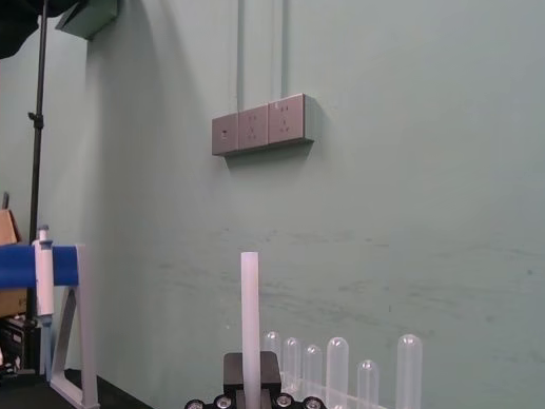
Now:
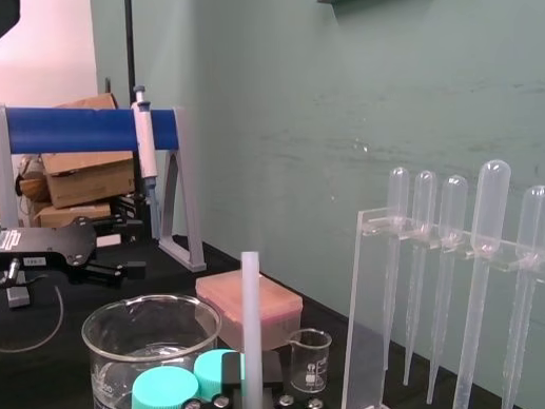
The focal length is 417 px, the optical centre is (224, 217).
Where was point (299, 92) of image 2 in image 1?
[197, 227]
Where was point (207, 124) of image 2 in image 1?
[108, 249]
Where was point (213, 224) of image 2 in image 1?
[109, 350]
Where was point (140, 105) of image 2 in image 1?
[42, 244]
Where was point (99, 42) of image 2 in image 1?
[2, 157]
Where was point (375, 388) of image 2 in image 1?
out of view
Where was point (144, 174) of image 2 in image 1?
[40, 312]
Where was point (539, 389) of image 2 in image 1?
out of view
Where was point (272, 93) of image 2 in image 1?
[172, 225]
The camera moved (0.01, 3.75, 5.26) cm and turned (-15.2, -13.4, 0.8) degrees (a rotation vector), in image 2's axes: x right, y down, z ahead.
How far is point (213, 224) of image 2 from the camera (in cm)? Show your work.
Match in image 1: (109, 350)
Lens distortion: small
Corrected for the turn = (109, 350) rotated by (15.2, 13.4, -0.8) degrees = (214, 233)
Parallax in y = 233 − 224 = 9 px, too small to triangulate
Depth by eye ≈ 139.6 cm
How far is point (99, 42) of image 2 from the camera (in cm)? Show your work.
Match in image 1: (2, 157)
Lens distortion: small
Corrected for the turn = (2, 157) rotated by (15.2, 13.4, -0.8) degrees = (103, 50)
Parallax in y = 50 − 42 = 8 px, too small to triangulate
Depth by eye ≈ 241.2 cm
